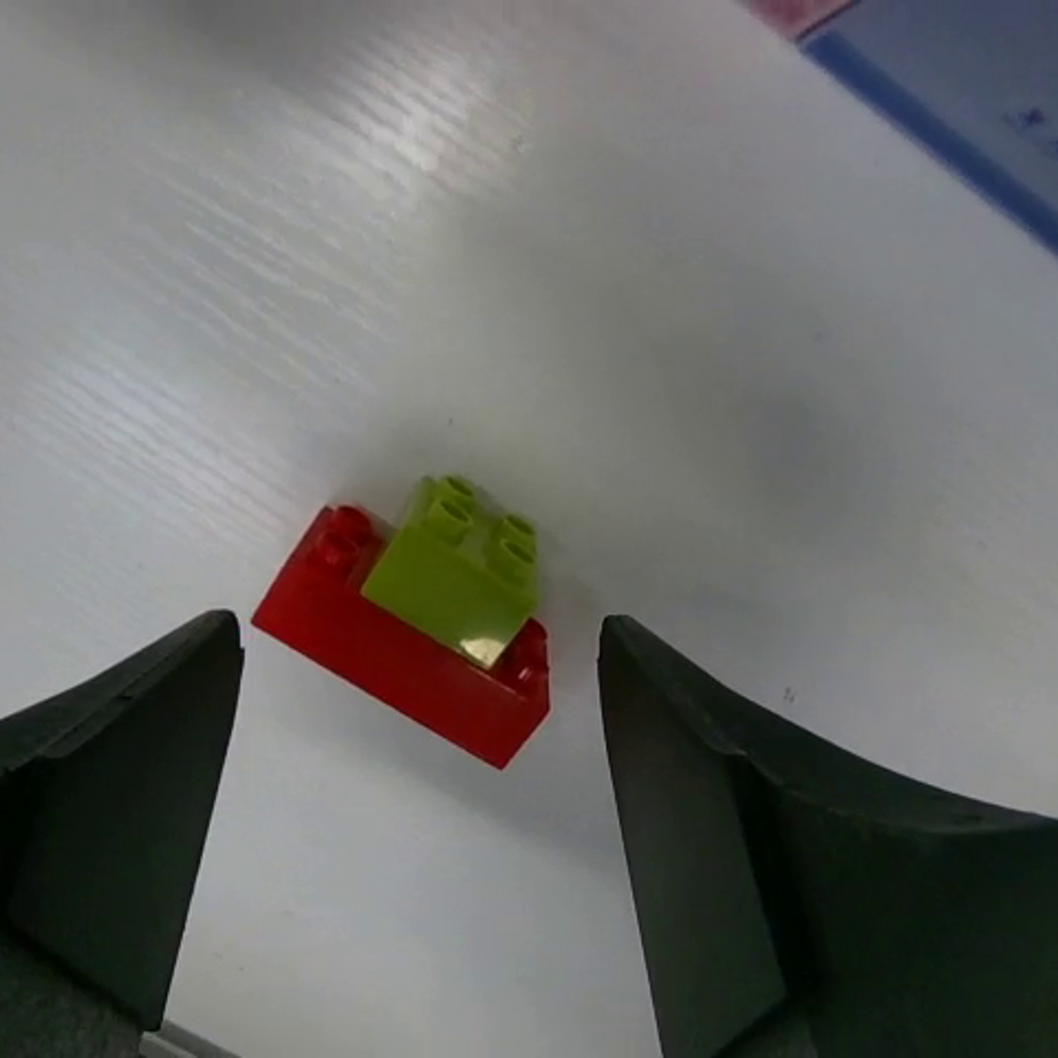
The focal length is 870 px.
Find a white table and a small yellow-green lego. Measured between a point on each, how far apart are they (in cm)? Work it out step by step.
White table: at (56, 265), depth: about 18.9 cm
Small yellow-green lego: at (457, 569), depth: about 17.2 cm
Offset across the image: about 11.0 cm
Depth offset = 18.9 - 17.2 = 1.7 cm
Total distance = sqrt(offset across the image^2 + depth offset^2) = sqrt(11.0^2 + 1.7^2) = 11.1 cm
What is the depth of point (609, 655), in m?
0.137
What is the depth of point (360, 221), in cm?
18.1
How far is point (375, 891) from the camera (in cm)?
24.1
